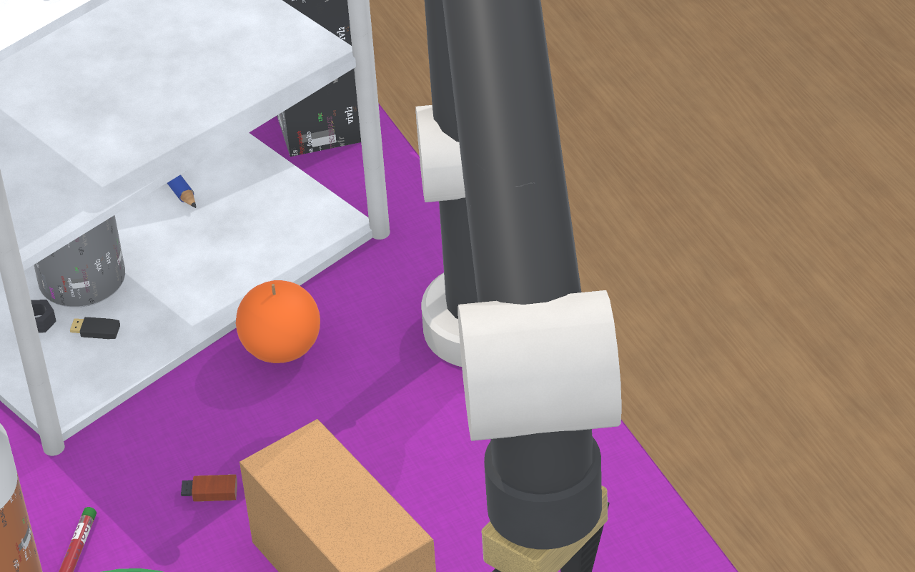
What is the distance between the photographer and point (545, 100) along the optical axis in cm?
140.1

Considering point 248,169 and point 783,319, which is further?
point 783,319

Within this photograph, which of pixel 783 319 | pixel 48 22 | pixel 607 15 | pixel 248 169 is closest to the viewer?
pixel 48 22

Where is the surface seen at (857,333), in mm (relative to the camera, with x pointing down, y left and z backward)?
(61, -509, -3169)

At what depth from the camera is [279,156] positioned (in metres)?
2.21

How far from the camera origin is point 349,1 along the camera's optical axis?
6.457 feet

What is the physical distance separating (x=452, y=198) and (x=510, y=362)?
0.62 metres

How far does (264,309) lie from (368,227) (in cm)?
17.6

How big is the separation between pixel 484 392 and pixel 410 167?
92.0 cm

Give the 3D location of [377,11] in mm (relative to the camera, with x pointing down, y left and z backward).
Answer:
(-408, 119, -3694)

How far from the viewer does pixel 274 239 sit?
2137 mm

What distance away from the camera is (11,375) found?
2.04m

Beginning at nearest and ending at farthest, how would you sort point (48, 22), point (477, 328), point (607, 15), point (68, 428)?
1. point (477, 328)
2. point (48, 22)
3. point (68, 428)
4. point (607, 15)

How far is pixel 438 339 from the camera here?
2019mm

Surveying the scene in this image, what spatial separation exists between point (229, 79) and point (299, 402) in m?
0.27

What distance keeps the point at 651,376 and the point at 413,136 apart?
56.8 cm

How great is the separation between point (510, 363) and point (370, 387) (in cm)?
72.1

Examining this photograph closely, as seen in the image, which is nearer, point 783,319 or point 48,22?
point 48,22

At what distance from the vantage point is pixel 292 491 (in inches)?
71.52

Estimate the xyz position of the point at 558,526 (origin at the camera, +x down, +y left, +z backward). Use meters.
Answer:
(0.134, -0.056, -1.382)

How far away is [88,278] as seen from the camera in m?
2.06

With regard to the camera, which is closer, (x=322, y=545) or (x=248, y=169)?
(x=322, y=545)

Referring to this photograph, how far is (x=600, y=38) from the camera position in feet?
11.88
